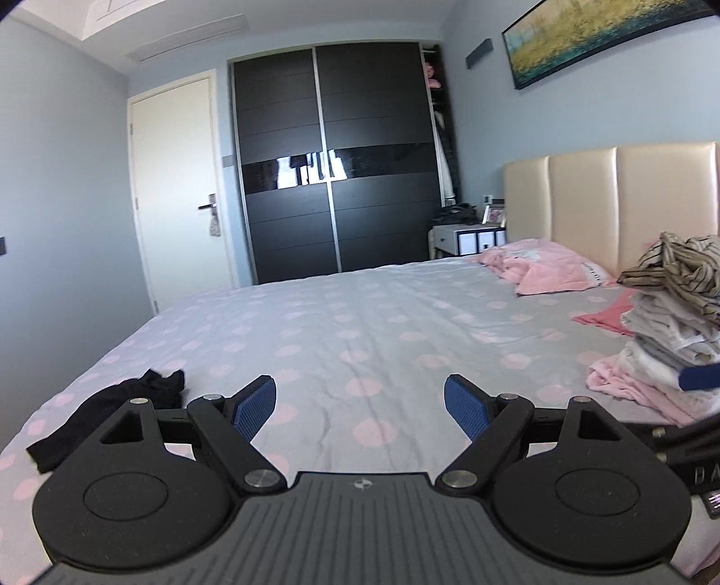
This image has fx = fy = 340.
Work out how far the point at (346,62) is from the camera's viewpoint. 2219 mm.
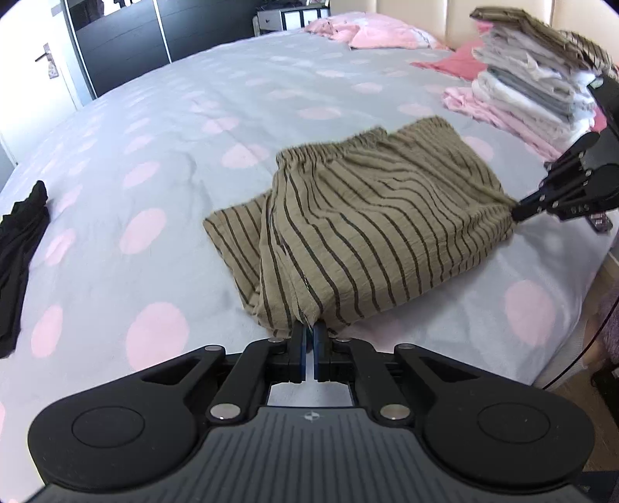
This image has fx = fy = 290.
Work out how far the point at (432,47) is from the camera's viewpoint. 874 mm.
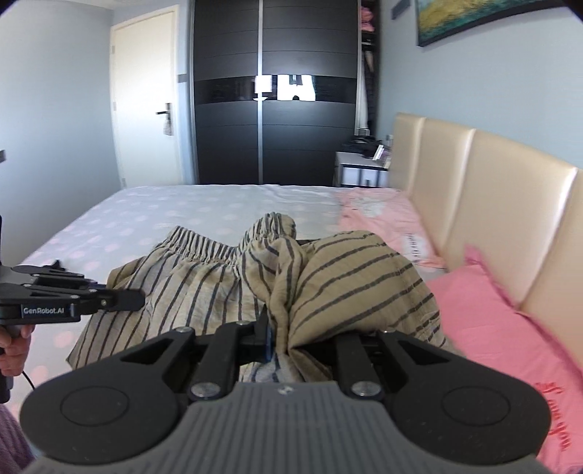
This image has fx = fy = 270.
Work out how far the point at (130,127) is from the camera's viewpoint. 2356 mm.
